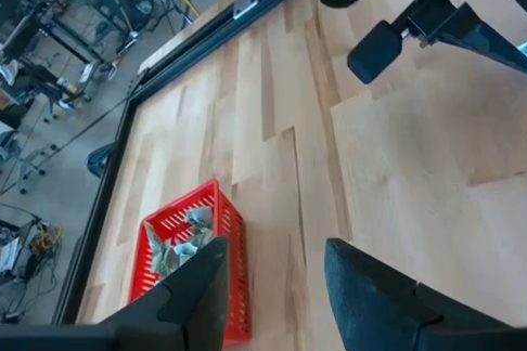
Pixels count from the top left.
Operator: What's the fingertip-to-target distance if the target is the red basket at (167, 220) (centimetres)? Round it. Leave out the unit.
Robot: 28
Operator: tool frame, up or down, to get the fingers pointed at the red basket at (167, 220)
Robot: down
